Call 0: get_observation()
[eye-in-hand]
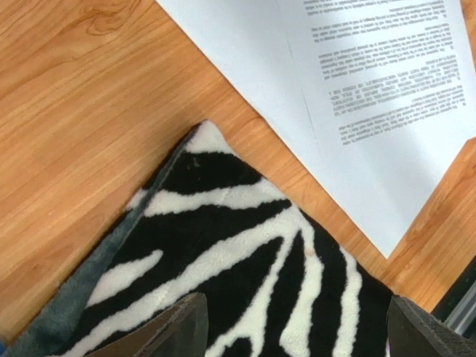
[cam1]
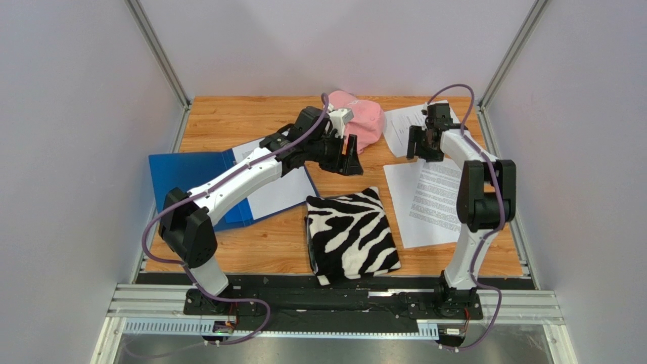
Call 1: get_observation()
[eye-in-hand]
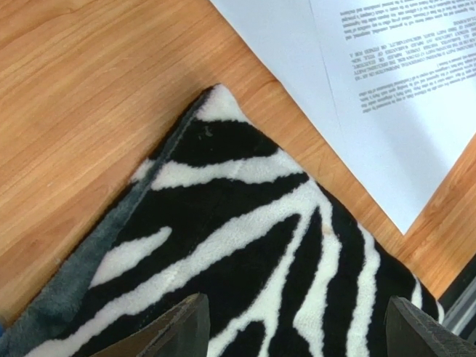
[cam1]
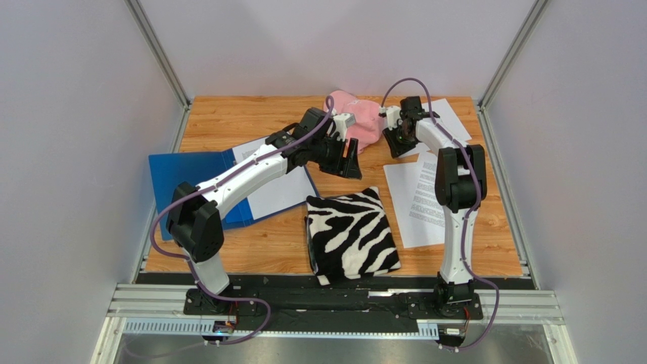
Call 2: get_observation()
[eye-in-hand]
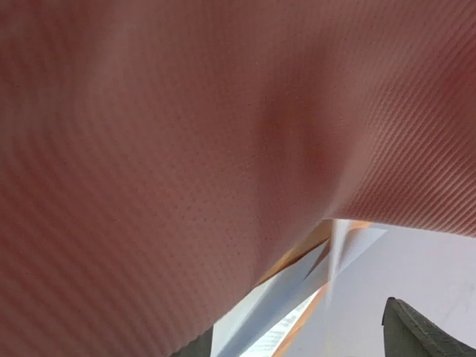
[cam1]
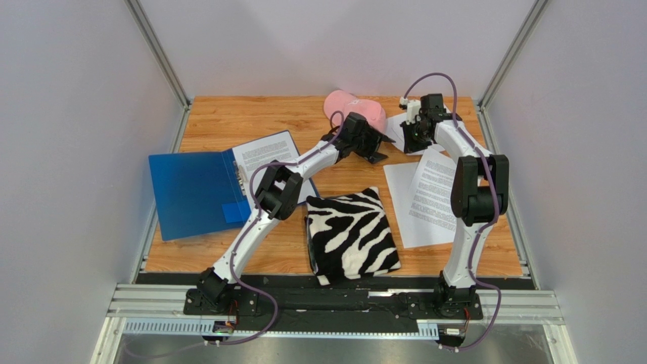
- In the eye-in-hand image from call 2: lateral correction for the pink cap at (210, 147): Left: 1.4cm.
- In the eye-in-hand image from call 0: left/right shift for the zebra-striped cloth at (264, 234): Left: 2.4cm.
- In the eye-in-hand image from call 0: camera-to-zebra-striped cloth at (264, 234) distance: 31.7cm.
